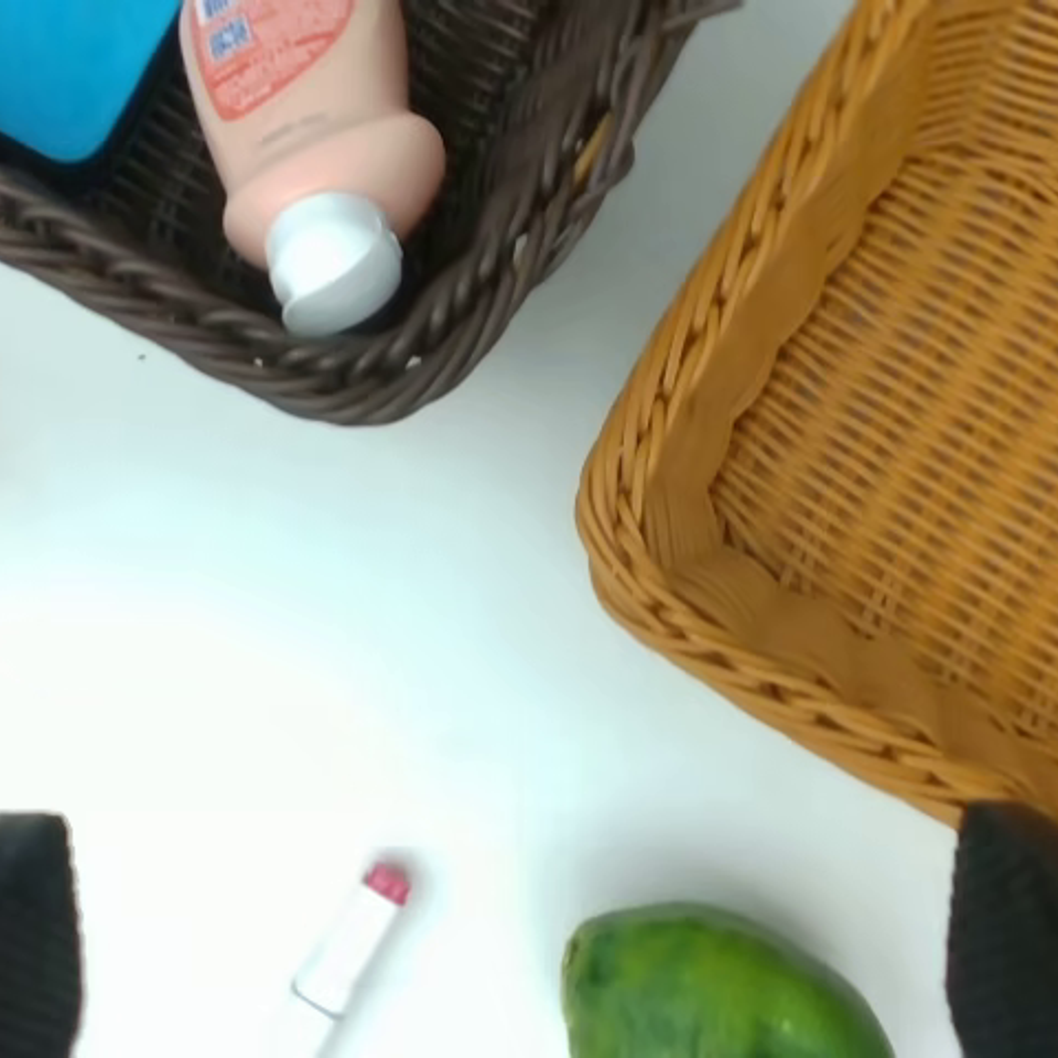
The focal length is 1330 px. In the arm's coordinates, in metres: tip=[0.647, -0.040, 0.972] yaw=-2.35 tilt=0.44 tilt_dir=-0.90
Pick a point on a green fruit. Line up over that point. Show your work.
Green fruit: pixel (721, 995)
Spot straight below the gripper: (439, 693)
Gap right in the image ≈ 0.060 m
Gap up in the image ≈ -0.064 m
Image right, in the arm's axes = (cos(yaw), sin(yaw)) = (cos(-2.35), sin(-2.35)) = (-0.703, -0.711)
Image up, in the arm's axes = (-sin(yaw), cos(yaw)) = (0.711, -0.703)
Move = gap right · image right + gap up · image up = 0.060 · (-0.703, -0.711) + (-0.064) · (0.711, -0.703) = (-0.088, 0.002) m
Target = tip + move = (0.647, -0.040) + (-0.088, 0.002) = (0.559, -0.038) m
Length of the move = √((-0.088)² + 0.002²) = 0.088 m
Lined up already (within 0.02 m)? 0.088 ≥ 0.02, so no
